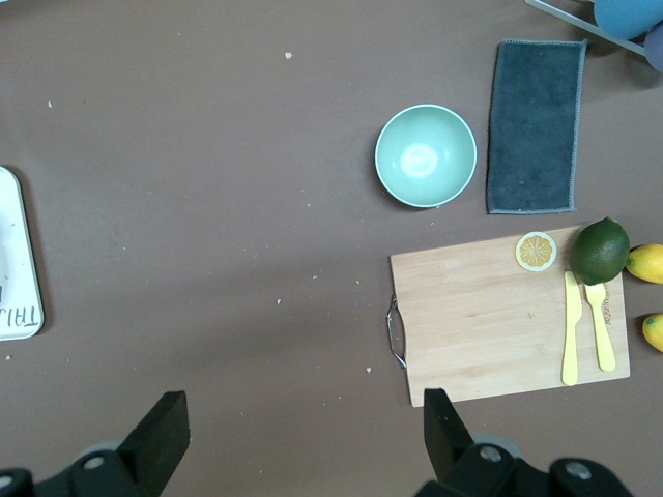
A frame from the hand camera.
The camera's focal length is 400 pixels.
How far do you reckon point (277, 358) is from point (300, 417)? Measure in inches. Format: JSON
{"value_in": 4.0}
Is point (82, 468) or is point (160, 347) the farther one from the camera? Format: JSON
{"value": "point (160, 347)"}
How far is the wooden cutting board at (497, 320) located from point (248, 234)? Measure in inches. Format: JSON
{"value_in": 15.3}
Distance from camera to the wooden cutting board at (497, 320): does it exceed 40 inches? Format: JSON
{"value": false}
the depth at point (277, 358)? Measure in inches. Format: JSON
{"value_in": 24.1}
